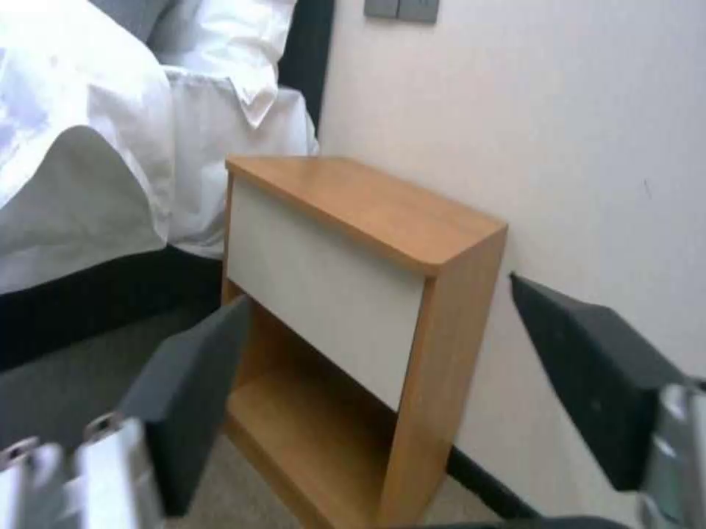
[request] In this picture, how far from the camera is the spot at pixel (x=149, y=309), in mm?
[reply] around 665 millimetres
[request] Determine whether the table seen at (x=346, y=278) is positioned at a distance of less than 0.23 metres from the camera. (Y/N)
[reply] N
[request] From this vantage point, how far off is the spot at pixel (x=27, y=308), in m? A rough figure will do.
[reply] around 0.51 metres
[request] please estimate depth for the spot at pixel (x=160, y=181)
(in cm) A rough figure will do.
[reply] around 49 centimetres
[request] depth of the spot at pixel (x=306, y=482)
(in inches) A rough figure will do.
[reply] around 25 inches
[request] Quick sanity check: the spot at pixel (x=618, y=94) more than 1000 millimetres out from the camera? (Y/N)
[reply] N
